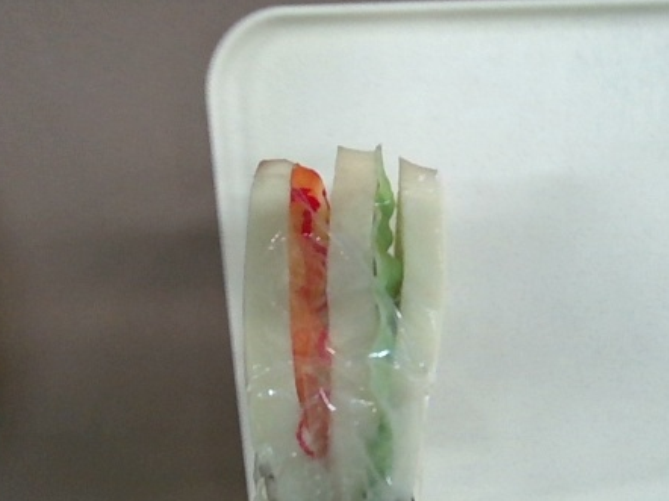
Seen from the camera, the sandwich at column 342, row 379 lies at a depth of 119 mm.
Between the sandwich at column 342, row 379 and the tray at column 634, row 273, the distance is 182 mm.
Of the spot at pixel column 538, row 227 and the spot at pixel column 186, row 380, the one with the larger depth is the spot at pixel column 186, row 380.
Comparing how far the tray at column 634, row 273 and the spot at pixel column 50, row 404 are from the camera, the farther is the spot at pixel column 50, row 404.
